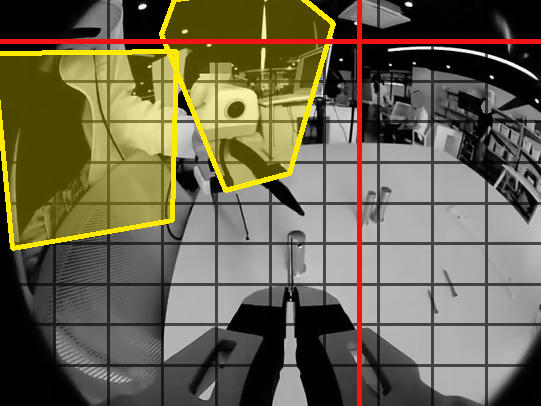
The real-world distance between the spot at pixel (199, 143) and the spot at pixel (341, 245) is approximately 23.7 cm.
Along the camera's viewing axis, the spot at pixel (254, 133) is 22.1 cm out.
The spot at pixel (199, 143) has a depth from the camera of 18.8 cm.
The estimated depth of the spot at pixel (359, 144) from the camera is 62.7 cm.
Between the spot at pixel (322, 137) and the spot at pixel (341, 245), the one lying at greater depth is the spot at pixel (322, 137).
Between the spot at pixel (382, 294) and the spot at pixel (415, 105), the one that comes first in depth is the spot at pixel (382, 294).
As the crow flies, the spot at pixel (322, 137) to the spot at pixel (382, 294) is 88.5 cm.
